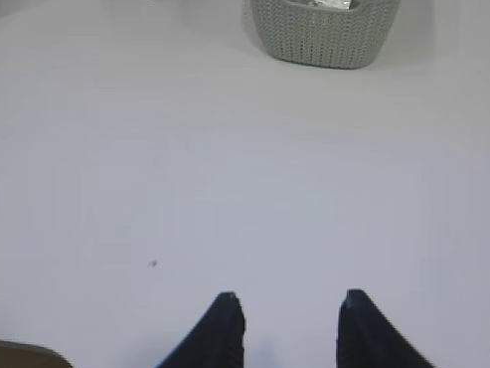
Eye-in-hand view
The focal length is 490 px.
horizontal and vertical end effector correction for the basket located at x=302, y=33	2.2 centimeters to the right / 2.7 centimeters up
axial distance tip to the basket	40.0 centimeters
